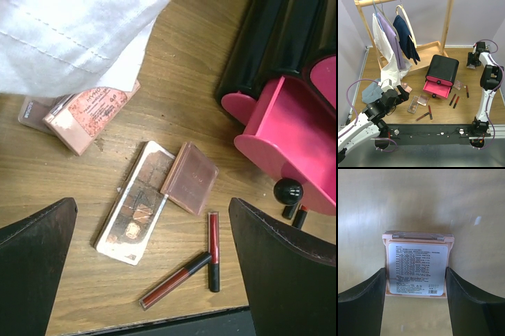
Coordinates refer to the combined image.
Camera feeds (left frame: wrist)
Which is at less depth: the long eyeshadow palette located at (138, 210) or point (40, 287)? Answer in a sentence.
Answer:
In the comparison between the long eyeshadow palette located at (138, 210) and point (40, 287), the closer to the camera is point (40, 287).
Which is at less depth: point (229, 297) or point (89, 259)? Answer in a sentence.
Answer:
In the comparison between point (229, 297) and point (89, 259), the closer to the camera is point (89, 259).
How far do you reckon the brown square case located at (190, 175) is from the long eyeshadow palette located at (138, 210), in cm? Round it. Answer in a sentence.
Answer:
Taking depth into account, the brown square case located at (190, 175) and the long eyeshadow palette located at (138, 210) are 7 centimetres apart.
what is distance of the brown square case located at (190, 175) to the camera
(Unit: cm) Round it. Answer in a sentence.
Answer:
The brown square case located at (190, 175) has a depth from the camera of 32 centimetres.
